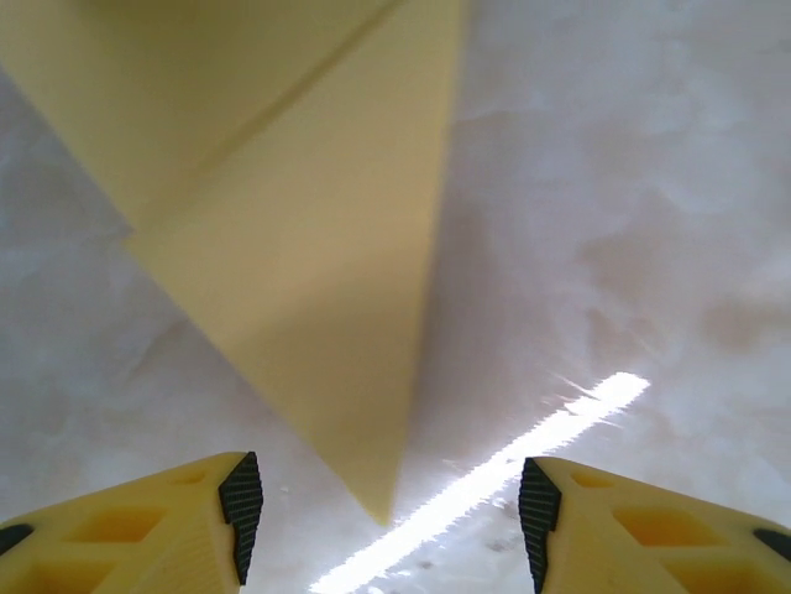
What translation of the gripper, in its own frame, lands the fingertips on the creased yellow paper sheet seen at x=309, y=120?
2.2 centimetres to the left, then 5.9 centimetres up, then 6.5 centimetres forward
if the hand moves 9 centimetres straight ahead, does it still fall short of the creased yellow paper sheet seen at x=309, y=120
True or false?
false
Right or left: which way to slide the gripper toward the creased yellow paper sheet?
left
